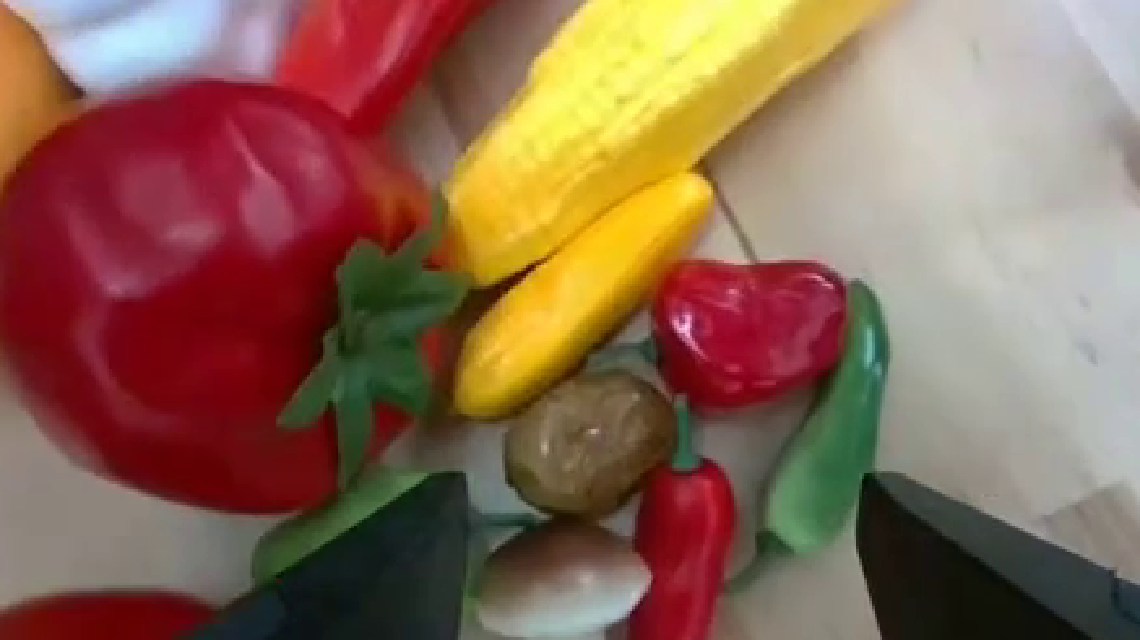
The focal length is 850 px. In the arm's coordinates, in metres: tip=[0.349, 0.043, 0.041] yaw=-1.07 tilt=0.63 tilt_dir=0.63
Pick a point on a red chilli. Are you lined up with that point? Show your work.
Red chilli: at (672, 573)
Going straight down, the gripper lands at: (687, 537)
Error right in the image: about -0.003 m
Error up in the image: about -0.005 m
Image right, in the arm's axes = (cos(yaw), sin(yaw)) = (cos(-1.07), sin(-1.07)) = (0.480, -0.877)
Image up, in the arm's axes = (-sin(yaw), cos(yaw)) = (0.877, 0.480)
Move = error right * image right + error up * image up = -0.003 * (0.480, -0.877) + (-0.005) * (0.877, 0.480) = (-0.006, 0.000) m
Target = tip + move = (0.349, 0.043) + (-0.006, 0.000) = (0.343, 0.043) m
Distance to move = sqrt((-0.006)^2 + 0.000^2) = 0.006 m
Lined up (within 0.02 m)? 0.006 < 0.02, so yes
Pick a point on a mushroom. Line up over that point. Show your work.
Mushroom: at (555, 602)
Going straight down, the gripper lands at: (687, 537)
Error right in the image: about -0.021 m
Error up in the image: about -0.010 m
Image right, in the arm's axes = (cos(yaw), sin(yaw)) = (cos(-1.07), sin(-1.07)) = (0.480, -0.877)
Image up, in the arm's axes = (-sin(yaw), cos(yaw)) = (0.877, 0.480)
Move = error right * image right + error up * image up = -0.021 * (0.480, -0.877) + (-0.010) * (0.877, 0.480) = (-0.019, 0.014) m
Target = tip + move = (0.349, 0.043) + (-0.019, 0.014) = (0.330, 0.057) m
Distance to move = sqrt((-0.019)^2 + 0.014^2) = 0.024 m
Lined up before moving (within 0.02 m)? 0.024 >= 0.02, so no
